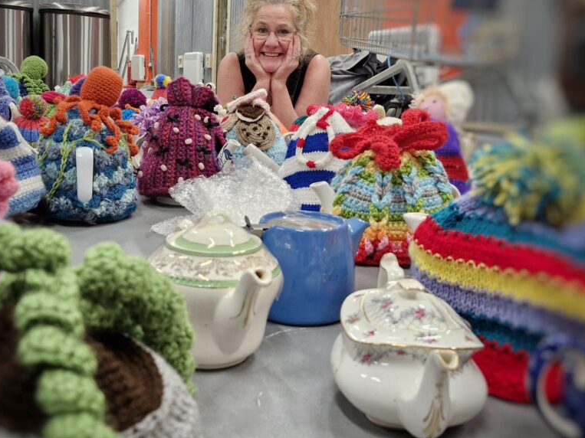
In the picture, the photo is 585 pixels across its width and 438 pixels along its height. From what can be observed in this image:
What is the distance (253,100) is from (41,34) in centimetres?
176

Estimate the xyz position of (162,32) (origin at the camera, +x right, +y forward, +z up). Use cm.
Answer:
(-57, 246, 82)

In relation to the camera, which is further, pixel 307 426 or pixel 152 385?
pixel 307 426

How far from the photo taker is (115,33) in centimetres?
265

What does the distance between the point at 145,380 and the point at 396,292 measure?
0.25m

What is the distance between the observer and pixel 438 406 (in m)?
0.41

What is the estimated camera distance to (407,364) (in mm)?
442

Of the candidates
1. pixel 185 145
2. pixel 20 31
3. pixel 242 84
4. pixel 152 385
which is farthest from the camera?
pixel 20 31

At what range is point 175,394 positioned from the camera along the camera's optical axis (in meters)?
0.32

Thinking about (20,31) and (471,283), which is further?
(20,31)

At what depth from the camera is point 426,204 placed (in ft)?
2.66

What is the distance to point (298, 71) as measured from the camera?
154 cm

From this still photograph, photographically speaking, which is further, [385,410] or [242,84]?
[242,84]

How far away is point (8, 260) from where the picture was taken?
22 centimetres

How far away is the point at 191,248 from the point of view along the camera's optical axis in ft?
1.74

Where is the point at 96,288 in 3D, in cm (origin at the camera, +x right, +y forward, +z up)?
(-10, 30, -4)

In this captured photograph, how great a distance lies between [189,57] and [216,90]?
0.79 meters

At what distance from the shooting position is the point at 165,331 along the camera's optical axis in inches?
13.9

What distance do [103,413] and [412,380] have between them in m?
0.28

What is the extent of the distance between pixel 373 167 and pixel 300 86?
770 millimetres

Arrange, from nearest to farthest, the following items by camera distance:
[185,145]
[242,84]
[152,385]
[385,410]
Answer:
[152,385], [385,410], [185,145], [242,84]

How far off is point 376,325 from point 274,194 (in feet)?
1.43

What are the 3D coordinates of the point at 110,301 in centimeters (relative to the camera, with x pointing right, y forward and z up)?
(-10, 31, -5)
